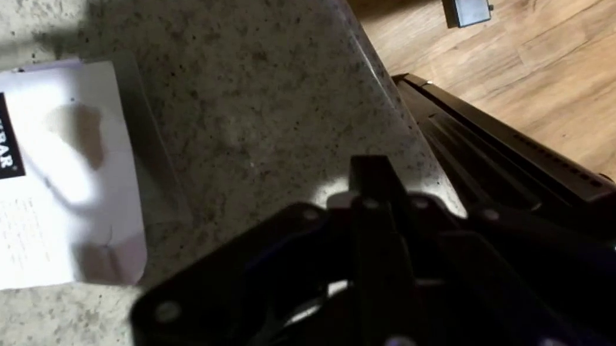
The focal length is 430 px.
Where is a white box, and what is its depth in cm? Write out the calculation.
Position in the image: (29, 229)
Endpoints: (16, 69), (30, 286)
Span in the image = √((30 - 16)² + (286 - 69)²) = 217 px
Physical span ≈ 12.7 cm
Distance from the camera = focal length × physical span / span in the image = 430 × 12.7 / 217 = 25.2 cm
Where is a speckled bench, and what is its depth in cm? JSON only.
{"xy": [240, 117], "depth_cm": 27.6}
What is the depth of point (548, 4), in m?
1.042
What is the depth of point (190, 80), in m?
0.275
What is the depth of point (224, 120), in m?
0.278
